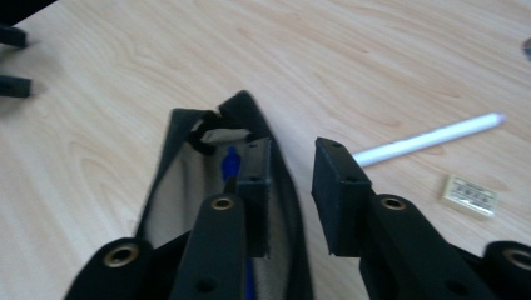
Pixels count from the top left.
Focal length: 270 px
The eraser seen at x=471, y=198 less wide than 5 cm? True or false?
True.
